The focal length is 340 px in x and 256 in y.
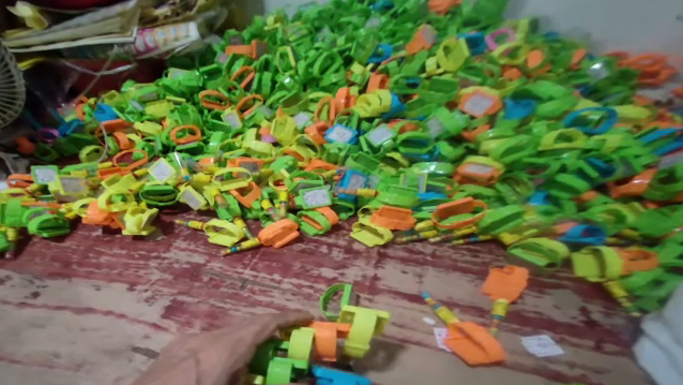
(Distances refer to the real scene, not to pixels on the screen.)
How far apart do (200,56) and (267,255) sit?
2.079 feet

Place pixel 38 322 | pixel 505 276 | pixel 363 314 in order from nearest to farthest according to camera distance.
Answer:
pixel 363 314
pixel 38 322
pixel 505 276

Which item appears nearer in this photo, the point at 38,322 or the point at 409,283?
the point at 38,322

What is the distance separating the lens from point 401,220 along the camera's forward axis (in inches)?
19.57

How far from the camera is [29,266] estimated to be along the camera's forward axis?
0.345 m

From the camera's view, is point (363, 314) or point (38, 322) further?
point (38, 322)

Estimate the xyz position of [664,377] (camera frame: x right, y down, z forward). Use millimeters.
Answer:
(305, 238, 365)

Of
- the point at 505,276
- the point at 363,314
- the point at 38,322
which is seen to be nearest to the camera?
the point at 363,314

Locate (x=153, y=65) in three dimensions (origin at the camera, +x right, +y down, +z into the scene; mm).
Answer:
(-424, -374, 812)

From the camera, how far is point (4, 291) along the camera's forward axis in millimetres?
301

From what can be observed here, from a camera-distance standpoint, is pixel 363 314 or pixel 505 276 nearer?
pixel 363 314

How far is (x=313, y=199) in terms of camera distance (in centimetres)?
49.9

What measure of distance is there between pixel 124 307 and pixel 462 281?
0.421 m

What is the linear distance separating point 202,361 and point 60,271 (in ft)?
1.119

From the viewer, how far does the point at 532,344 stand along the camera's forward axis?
1.252 ft

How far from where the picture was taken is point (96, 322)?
288mm

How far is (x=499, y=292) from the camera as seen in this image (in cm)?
43.2

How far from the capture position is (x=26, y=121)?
2.231 ft

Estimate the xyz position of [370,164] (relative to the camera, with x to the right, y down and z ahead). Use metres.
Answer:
(0.038, -0.051, 0.604)

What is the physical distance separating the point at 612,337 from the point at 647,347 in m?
0.031

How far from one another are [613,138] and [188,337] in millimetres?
672

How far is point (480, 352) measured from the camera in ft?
1.084

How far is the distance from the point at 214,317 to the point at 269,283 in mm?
89
